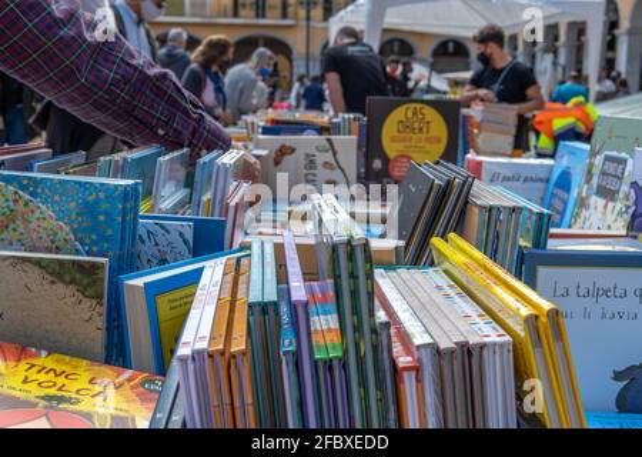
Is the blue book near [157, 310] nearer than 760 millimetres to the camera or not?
no

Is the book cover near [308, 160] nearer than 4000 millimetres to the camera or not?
yes

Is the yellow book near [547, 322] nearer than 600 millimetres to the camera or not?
no

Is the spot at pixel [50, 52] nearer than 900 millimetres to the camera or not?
no

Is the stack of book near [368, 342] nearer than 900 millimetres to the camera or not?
no

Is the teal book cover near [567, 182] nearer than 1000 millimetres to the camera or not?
no

